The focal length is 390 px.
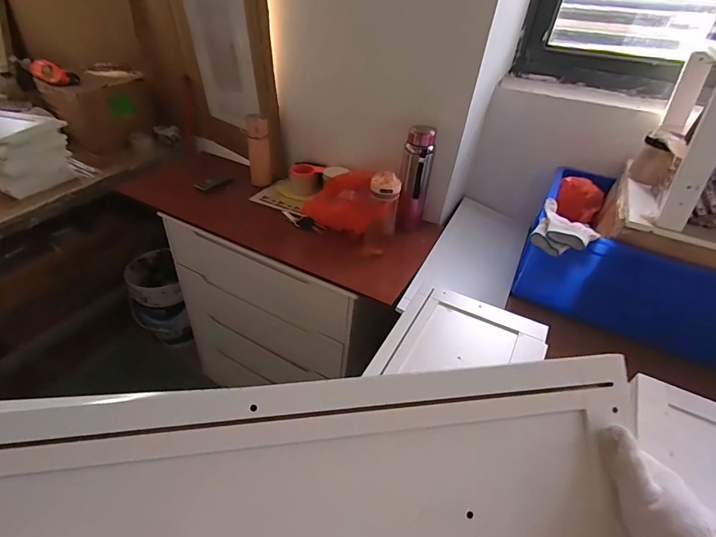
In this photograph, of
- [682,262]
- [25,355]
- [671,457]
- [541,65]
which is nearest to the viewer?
[671,457]

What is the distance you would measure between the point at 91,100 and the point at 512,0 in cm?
151.3

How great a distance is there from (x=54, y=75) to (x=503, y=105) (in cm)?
172.4

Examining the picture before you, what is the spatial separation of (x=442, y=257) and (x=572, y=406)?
778 mm

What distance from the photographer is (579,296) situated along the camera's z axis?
0.999m

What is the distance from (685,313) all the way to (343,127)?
1004 millimetres

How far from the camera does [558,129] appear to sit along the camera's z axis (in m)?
1.200

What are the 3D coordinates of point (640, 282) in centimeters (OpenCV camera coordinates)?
(62.9, 3.7, 94.9)

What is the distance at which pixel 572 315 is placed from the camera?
103.5cm

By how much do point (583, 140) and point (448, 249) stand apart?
488 millimetres

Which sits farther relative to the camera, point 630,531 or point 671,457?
point 671,457

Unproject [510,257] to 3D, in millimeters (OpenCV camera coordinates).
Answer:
(429, -24, 1177)

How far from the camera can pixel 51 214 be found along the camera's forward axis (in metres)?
1.354

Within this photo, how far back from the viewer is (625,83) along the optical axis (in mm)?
1121

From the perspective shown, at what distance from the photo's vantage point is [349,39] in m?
1.178

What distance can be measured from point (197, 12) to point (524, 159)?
3.867 feet

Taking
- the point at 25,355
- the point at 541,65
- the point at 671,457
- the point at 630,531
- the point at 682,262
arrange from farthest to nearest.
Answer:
the point at 25,355, the point at 541,65, the point at 682,262, the point at 671,457, the point at 630,531

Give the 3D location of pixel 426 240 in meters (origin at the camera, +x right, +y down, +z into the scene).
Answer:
(0.186, -0.072, 1.132)

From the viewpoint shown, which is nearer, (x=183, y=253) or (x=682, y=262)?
(x=682, y=262)

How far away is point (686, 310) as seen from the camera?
937 mm

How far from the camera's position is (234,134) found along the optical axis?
1.729 meters

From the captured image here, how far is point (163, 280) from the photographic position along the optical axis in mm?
1836

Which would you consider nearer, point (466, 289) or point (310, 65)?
point (466, 289)
